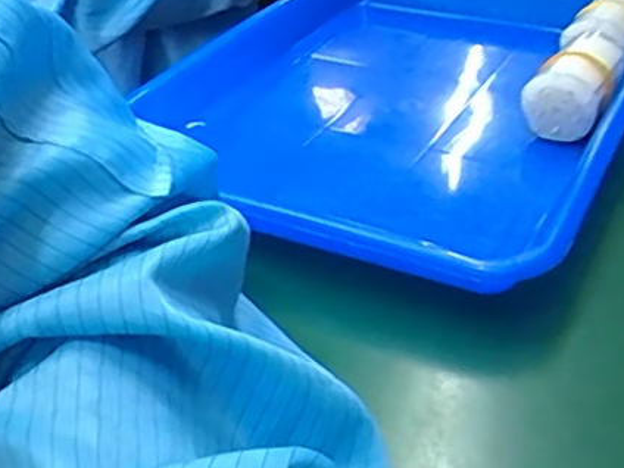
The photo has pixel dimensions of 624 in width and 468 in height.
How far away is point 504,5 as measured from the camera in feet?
1.97

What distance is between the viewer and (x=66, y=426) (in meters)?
0.21

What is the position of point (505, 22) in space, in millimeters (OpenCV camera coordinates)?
(136, -148, 602)

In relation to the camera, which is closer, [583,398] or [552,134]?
[583,398]

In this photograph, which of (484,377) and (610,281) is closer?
(484,377)

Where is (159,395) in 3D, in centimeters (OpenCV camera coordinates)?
(-4.1, 4.4, 23.2)

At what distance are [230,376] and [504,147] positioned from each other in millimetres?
278

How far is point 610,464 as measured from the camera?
0.29 meters

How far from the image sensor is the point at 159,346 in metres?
0.24

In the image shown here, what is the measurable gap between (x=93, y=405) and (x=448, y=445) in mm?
134

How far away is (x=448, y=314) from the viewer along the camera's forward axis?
0.36m

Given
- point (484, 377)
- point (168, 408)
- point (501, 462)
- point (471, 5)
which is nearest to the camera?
point (168, 408)

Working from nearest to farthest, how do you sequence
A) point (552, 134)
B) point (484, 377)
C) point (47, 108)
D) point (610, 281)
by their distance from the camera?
point (47, 108) < point (484, 377) < point (610, 281) < point (552, 134)

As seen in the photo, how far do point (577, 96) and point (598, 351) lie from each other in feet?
0.51

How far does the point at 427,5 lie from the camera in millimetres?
625

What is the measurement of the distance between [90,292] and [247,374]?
0.165 feet

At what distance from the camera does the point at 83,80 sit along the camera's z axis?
28.1 cm

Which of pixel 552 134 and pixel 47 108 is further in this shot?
pixel 552 134

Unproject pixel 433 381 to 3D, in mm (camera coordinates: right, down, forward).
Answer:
(47, 57, 331)

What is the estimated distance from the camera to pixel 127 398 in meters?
0.22

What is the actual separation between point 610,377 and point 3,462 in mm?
224

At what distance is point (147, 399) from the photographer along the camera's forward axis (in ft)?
0.75

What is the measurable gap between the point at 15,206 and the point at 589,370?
0.22 meters
